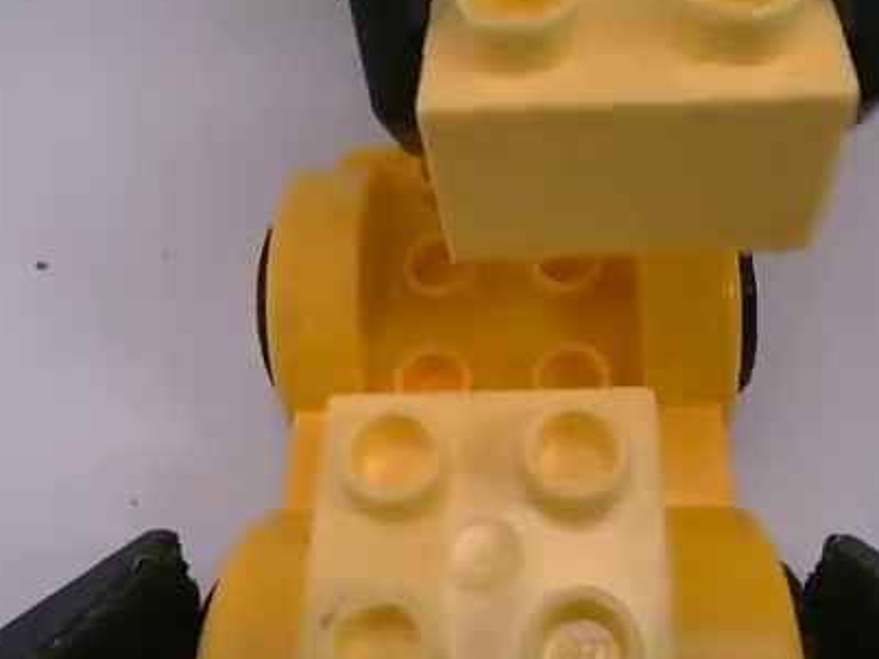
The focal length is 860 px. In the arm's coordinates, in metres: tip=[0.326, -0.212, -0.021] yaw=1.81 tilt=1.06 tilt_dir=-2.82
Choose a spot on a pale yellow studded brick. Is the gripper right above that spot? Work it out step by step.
Pale yellow studded brick: pixel (485, 553)
Spot straight below the gripper: (496, 581)
Error right in the picture ≈ 0.002 m
Error up in the picture ≈ -0.004 m
Picture right, in the arm's axes = (cos(yaw), sin(yaw)) = (cos(1.81), sin(1.81)) = (-0.237, 0.972)
Picture up, in the arm's axes = (-sin(yaw), cos(yaw)) = (-0.972, -0.237)
Move = error right × picture right + error up × picture up = 0.002 × (-0.237, 0.972) + (-0.004) × (-0.972, -0.237) = (0.003, 0.003) m
Target = tip + move = (0.326, -0.212) + (0.003, 0.003) = (0.329, -0.209) m
Length of the move = √(0.003² + 0.003²) = 0.004 m
Lined up (within 0.02 m)? 0.004 < 0.02, so yes
